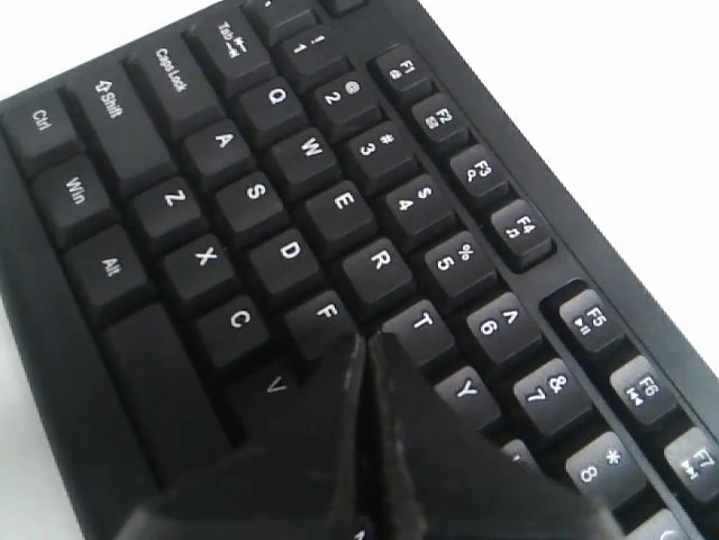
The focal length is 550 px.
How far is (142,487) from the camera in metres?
0.125

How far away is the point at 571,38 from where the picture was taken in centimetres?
19.2

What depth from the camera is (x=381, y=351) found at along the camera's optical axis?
0.342 feet

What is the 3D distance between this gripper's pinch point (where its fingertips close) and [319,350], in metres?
0.019

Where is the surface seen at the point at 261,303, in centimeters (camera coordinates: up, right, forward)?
(-1.4, -2.4, 13.8)

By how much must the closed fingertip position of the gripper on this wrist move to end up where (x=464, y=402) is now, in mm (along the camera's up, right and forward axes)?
(-2, 23, 9)

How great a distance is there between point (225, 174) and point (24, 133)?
0.056 metres

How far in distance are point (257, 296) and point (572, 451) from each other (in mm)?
82

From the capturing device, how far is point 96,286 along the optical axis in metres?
0.138

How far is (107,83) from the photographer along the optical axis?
157 mm

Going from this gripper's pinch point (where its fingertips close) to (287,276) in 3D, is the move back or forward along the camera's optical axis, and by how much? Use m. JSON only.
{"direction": "forward", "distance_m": 0.018}

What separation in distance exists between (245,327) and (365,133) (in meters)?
0.061

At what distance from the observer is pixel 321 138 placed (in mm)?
151

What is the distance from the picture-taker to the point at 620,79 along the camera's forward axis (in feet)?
0.618

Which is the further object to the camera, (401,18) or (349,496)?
(401,18)

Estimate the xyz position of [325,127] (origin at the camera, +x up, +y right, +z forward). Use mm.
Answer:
(33, -9, 154)

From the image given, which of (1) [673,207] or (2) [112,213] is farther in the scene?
(1) [673,207]

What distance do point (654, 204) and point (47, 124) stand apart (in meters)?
0.179

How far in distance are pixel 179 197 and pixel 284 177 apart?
0.092ft

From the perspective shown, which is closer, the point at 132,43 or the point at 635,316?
the point at 635,316

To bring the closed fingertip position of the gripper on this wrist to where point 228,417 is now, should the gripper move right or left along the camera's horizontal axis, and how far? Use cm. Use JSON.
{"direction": "left", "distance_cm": 3.2}

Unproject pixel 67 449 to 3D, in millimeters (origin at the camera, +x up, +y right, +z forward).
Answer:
(-47, -67, 130)

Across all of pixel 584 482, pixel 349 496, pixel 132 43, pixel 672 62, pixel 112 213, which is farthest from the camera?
pixel 672 62

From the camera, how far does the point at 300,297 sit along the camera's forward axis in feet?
0.455

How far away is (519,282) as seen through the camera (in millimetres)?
142

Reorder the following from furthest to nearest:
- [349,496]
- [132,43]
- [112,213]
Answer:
[132,43] → [112,213] → [349,496]

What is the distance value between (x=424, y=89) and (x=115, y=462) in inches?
4.85
